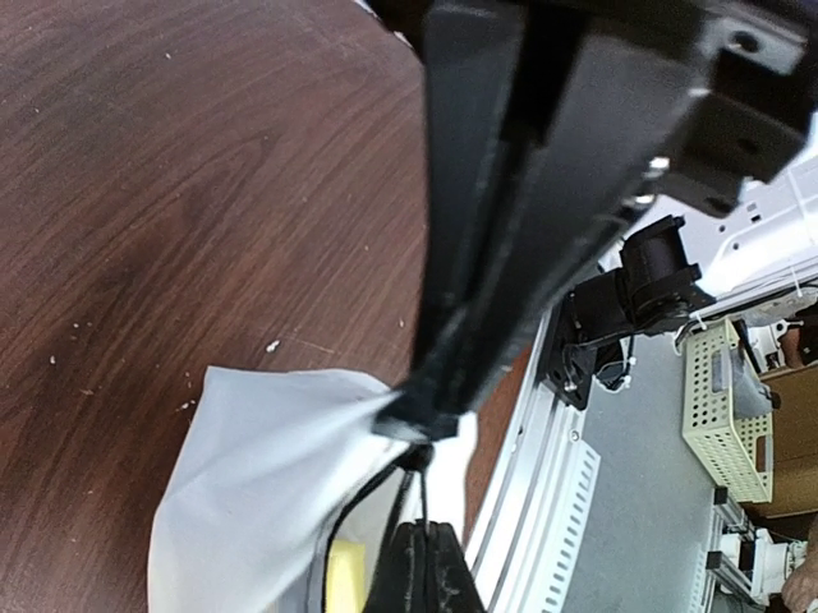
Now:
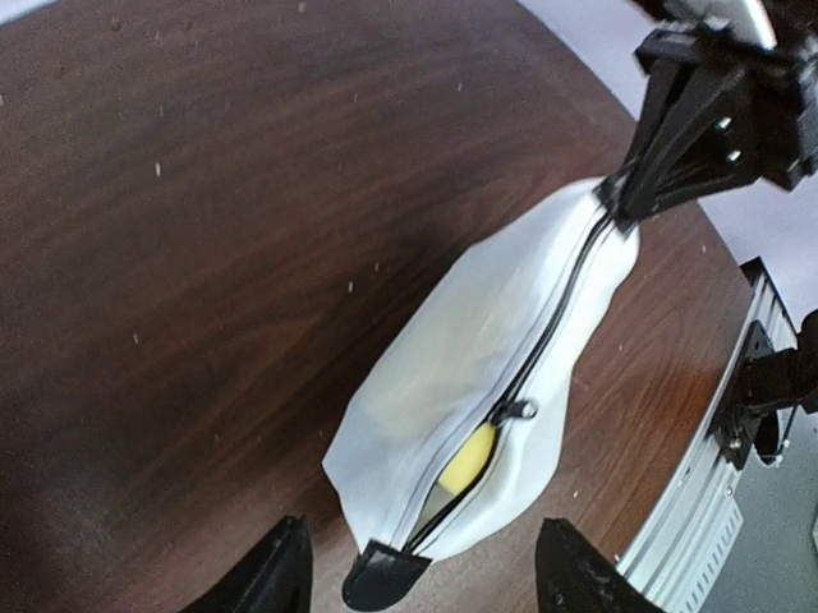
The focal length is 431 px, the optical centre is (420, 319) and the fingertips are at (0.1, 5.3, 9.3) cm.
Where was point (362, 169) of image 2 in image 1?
[47, 200]
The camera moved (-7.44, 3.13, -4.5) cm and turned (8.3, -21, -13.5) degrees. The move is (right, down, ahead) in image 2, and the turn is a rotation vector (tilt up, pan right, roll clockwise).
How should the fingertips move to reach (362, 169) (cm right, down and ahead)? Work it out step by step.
Same point in image 1: (47, 200)
Lens distortion: too large to triangulate
Depth: about 28.8 cm
Right of the camera: about -4.1 cm
Down from the camera: about -10.5 cm
Offset = (right, down, depth) - fingertips = (-4.1, -10.5, 28.8) - (0.1, 5.3, 9.3) = (-4.2, -15.8, 19.5) cm
Is that point where the fingertips would close? no
